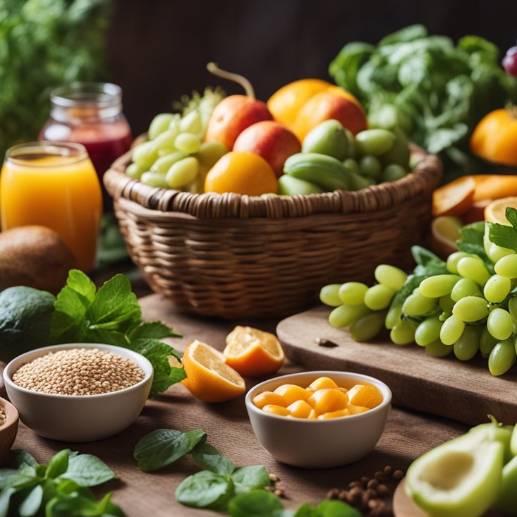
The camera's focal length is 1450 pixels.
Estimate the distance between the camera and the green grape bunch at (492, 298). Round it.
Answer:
116 centimetres
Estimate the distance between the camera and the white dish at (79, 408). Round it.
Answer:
109 centimetres
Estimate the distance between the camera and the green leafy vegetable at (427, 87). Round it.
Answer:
160 centimetres
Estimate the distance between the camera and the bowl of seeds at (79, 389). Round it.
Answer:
109 centimetres
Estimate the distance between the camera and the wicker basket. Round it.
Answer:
128 centimetres
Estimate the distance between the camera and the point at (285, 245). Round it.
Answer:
129 centimetres
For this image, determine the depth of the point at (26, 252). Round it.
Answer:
136 centimetres
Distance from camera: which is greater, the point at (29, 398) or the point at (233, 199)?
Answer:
The point at (233, 199)
